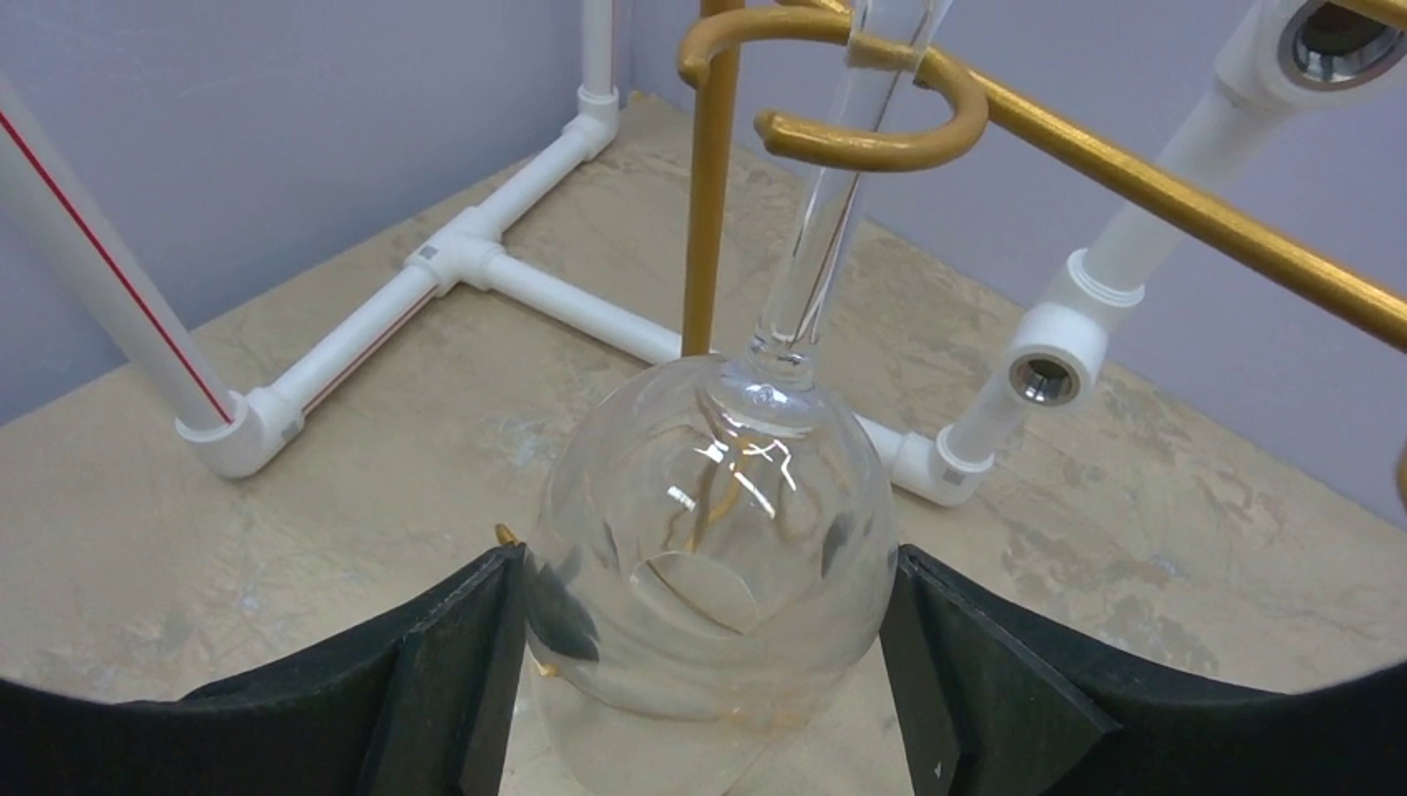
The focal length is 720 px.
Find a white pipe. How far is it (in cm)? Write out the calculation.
Position in the image: (50, 203)
Opposite edges: (67, 283), (122, 244)
Apparent size = sqrt((122 - 67)**2 + (283 - 244)**2) = 67 px
Real size ~ 2.5 cm
Distance from the camera = focal length * real size / apparent size = 720 * 2.5 / 67 = 26.9 cm
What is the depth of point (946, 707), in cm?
10.4
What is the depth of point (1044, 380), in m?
0.307
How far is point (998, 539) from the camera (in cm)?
42.9
